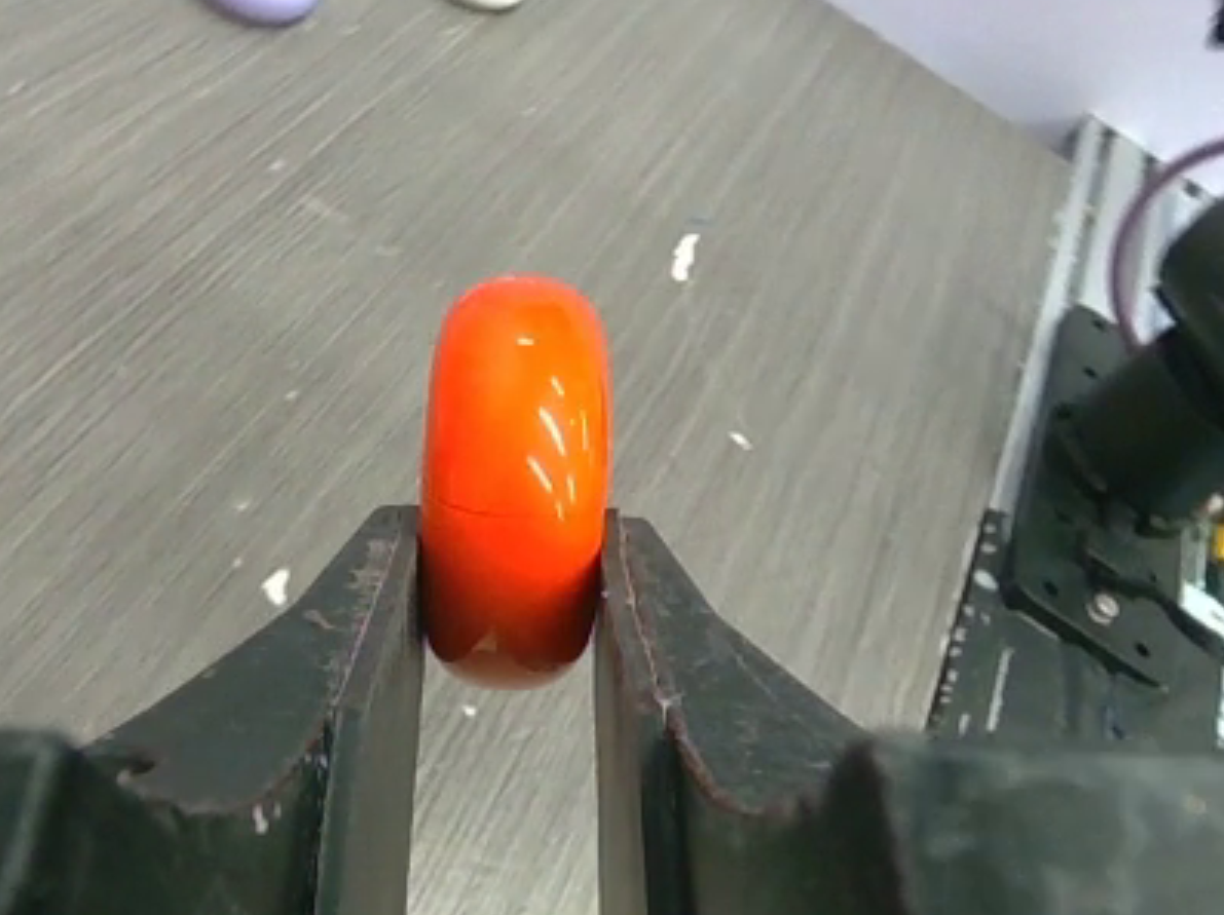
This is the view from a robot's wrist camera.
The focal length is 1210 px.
Query: Measure the width of the tiny red-orange earbud seen at x=519, y=402 from the image.
Result: Roughly 2.0 cm.
Query: Distance of the tiny red-orange earbud seen at x=519, y=402 from the lens?
Result: Roughly 12.6 cm.
